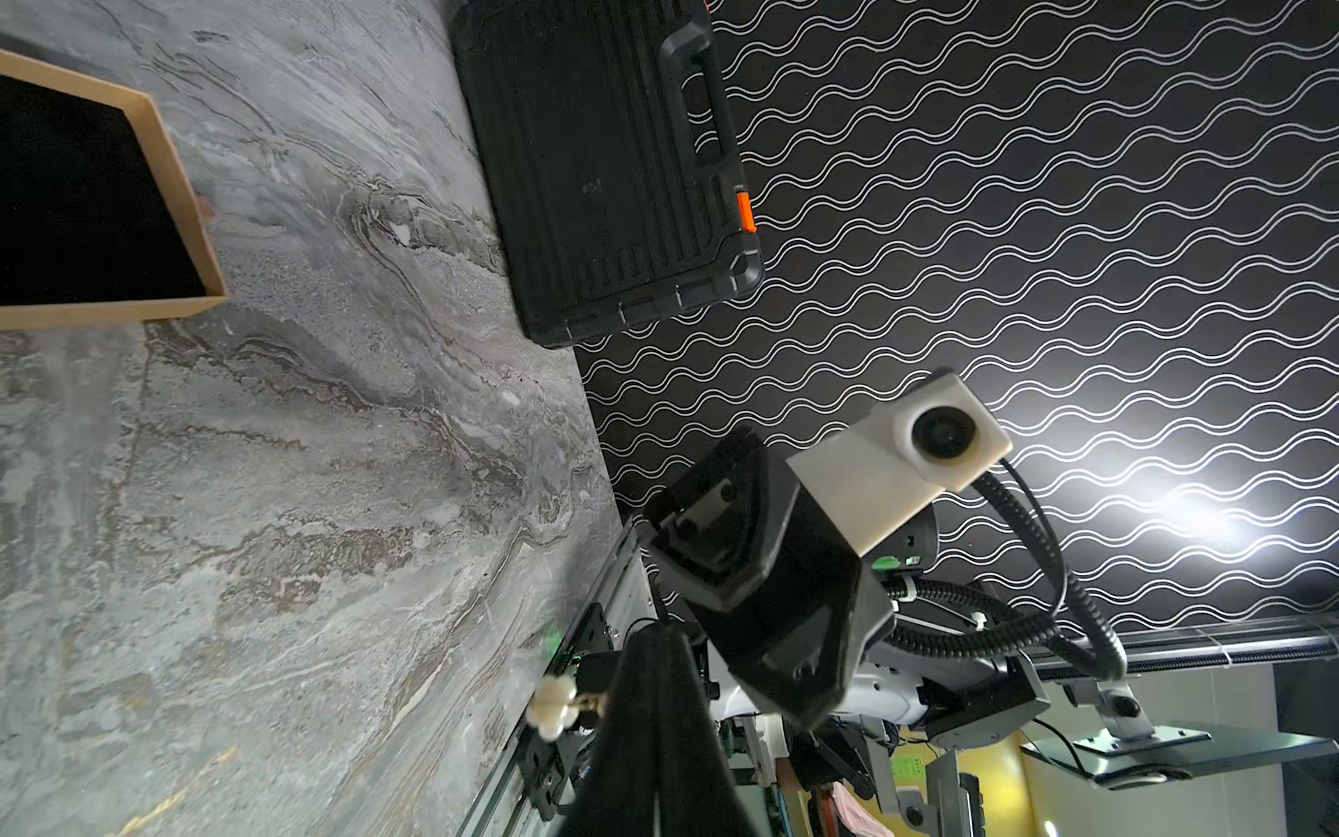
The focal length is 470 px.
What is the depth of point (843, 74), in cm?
60.9
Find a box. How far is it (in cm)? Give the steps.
Position in the image: (104, 248)
Edge pixels: (113, 84), (113, 322)
Span in the image = 322 - 84 = 238 px
Physical span ~ 9.6 cm
Depth = focal length * physical span / span in the image = 470 * 9.6 / 238 = 19.0 cm
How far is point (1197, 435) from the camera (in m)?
0.56
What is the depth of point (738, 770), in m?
0.62
